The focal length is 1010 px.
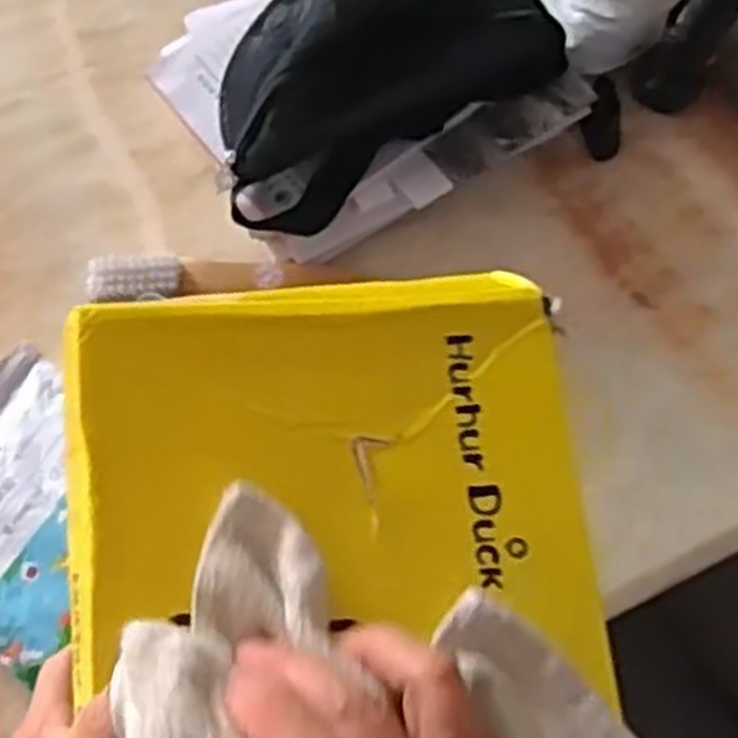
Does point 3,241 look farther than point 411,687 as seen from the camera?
Yes

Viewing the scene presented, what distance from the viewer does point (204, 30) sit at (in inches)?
31.21

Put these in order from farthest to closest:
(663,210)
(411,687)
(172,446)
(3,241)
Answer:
(663,210) → (3,241) → (172,446) → (411,687)

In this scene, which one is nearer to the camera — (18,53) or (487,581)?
(487,581)

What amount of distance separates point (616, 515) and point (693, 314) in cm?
16.3

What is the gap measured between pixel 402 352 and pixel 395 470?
4.4cm

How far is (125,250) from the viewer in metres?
0.766

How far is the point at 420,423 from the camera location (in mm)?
387

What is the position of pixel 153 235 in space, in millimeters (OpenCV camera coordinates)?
(-168, -104, 773)

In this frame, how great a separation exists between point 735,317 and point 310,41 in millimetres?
378

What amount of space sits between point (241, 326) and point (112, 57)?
0.550 m

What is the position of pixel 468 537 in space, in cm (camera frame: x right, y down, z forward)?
(3.5, 6.0, 38.1)

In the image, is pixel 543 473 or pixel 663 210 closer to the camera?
pixel 543 473

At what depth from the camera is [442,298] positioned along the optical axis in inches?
15.85

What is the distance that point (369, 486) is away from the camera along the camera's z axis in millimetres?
377

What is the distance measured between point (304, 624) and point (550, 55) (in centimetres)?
56.2

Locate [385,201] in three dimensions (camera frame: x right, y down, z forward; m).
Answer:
(0.012, -0.127, 0.766)

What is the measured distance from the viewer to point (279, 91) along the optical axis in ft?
2.344

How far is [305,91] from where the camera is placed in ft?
2.357

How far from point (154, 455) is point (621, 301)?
535mm

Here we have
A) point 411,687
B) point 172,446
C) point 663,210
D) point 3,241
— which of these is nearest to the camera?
point 411,687

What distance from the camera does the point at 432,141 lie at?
767 mm

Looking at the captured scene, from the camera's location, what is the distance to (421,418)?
15.26 inches
